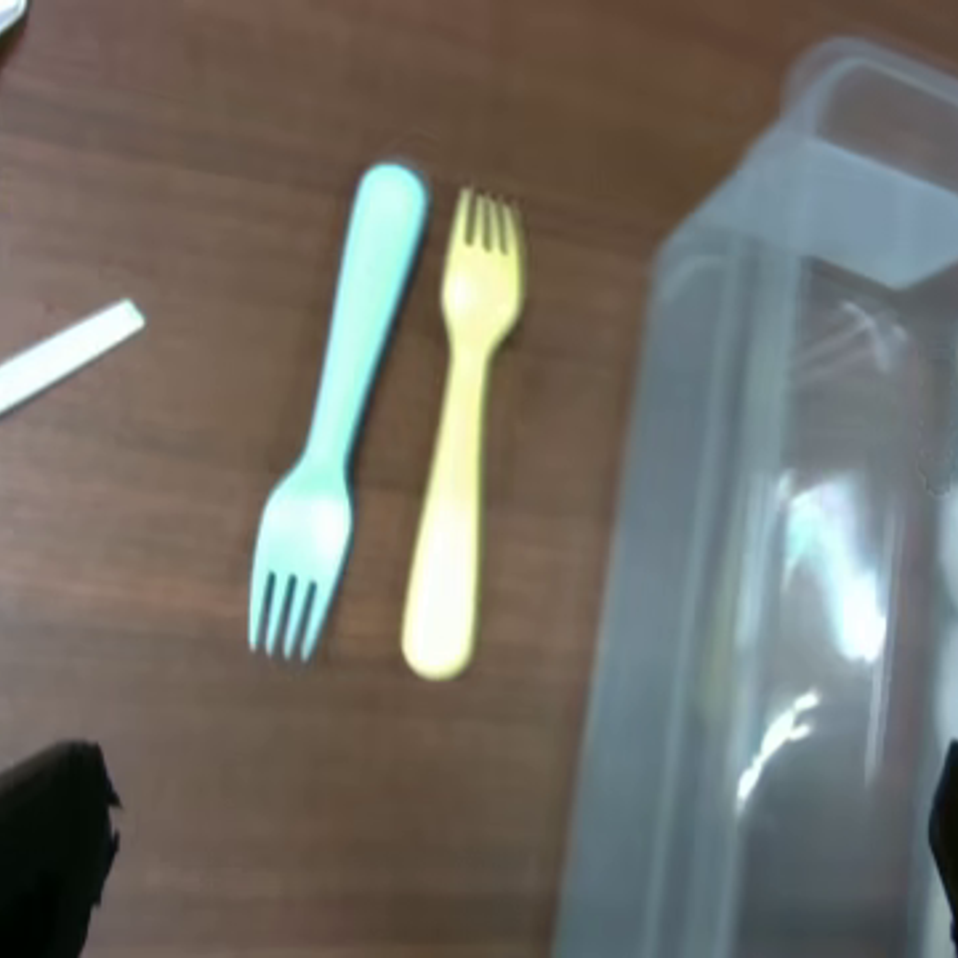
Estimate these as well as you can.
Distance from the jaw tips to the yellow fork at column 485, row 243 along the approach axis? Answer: About 226 mm along the axis.
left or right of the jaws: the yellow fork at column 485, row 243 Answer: Should be left.
